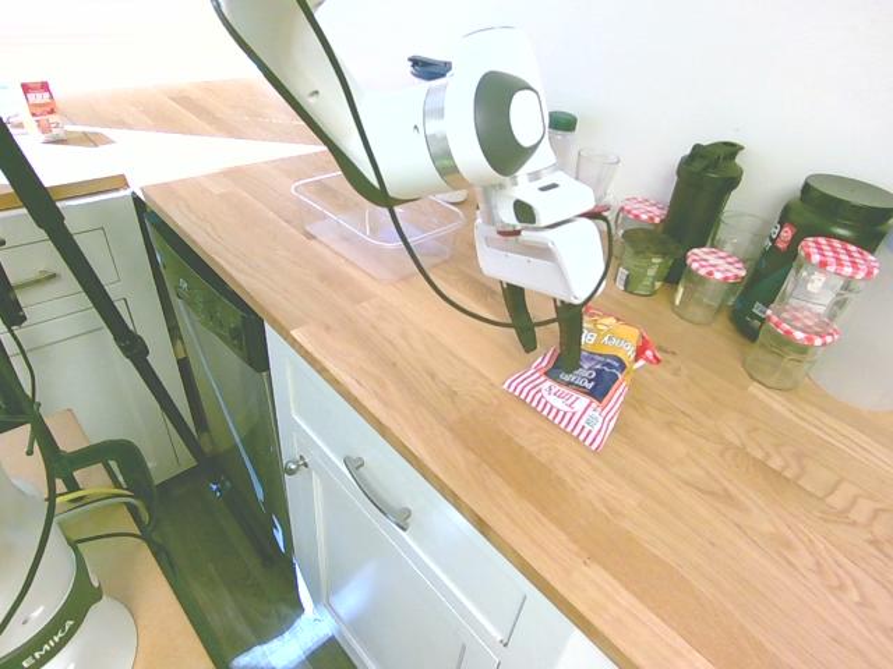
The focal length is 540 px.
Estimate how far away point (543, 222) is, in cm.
49.7
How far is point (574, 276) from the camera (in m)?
0.509
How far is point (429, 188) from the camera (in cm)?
48.3
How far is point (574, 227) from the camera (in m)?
0.509
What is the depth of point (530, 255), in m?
0.565
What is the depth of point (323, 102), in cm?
42.2
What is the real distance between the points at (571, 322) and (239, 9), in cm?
40.0
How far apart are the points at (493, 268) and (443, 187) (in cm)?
19.3
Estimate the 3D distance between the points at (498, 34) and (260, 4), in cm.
23.9
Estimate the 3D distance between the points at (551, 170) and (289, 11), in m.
0.296
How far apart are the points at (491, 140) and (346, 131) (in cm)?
12.3
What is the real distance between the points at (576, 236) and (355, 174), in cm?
21.1
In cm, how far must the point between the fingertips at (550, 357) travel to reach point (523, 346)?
4.2
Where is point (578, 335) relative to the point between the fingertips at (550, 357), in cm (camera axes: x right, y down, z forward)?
1.8, -2.7, -6.1
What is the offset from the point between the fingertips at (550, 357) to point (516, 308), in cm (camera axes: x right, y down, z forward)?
-3.8, -5.9, 1.1
